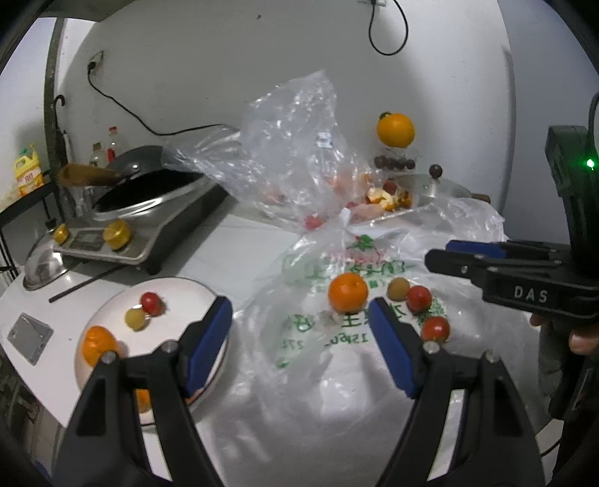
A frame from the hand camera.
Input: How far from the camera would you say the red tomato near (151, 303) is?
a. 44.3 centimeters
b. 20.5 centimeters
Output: b. 20.5 centimeters
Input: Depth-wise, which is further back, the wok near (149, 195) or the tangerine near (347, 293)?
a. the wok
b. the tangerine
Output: a. the wok
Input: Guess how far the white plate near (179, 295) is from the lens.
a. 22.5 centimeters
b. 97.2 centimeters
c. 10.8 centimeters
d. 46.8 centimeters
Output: a. 22.5 centimeters
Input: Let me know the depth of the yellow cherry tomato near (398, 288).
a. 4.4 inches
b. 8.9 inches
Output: b. 8.9 inches
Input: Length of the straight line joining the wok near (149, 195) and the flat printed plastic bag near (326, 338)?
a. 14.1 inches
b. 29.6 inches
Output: a. 14.1 inches
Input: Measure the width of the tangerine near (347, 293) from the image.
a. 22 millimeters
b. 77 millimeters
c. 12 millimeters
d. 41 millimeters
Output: d. 41 millimeters
